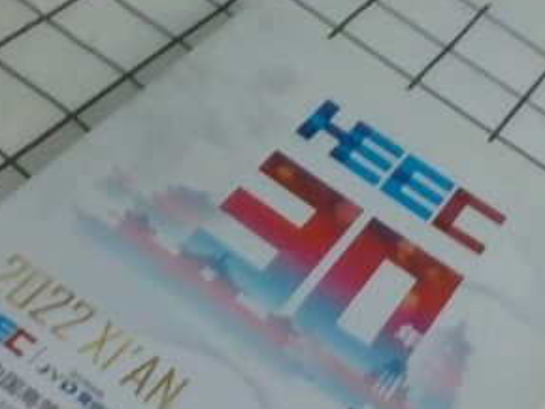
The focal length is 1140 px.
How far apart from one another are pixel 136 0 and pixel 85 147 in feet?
0.381

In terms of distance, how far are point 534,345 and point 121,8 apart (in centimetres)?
24.5

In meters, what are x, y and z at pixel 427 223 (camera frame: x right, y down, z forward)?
(0.067, 0.008, 0.499)

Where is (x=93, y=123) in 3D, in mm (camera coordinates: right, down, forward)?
(-77, -35, 490)

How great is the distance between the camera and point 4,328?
0.399m

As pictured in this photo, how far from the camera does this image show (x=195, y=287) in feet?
1.438

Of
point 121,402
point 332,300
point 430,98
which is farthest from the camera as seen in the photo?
point 430,98

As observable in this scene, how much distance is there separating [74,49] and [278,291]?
15.3 centimetres

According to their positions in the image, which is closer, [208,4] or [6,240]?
[6,240]

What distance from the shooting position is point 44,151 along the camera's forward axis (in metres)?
0.471

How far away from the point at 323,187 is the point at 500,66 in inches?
6.31

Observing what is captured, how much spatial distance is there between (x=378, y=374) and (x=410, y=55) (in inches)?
8.18

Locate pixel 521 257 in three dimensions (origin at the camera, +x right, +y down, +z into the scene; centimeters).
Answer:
(10.9, 2.3, 50.2)

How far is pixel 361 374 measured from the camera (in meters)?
0.436

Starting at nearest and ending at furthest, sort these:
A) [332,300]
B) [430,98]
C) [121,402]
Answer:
1. [121,402]
2. [332,300]
3. [430,98]

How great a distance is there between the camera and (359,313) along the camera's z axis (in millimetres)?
454

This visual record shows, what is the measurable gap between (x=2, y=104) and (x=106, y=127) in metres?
0.046

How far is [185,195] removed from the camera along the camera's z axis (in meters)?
0.465

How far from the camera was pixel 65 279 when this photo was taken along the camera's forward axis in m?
0.420

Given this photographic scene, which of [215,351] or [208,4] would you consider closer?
[215,351]

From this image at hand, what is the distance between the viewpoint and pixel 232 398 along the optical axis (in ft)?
1.352

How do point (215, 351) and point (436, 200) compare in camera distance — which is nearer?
point (215, 351)

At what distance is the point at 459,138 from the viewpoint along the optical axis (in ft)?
1.775
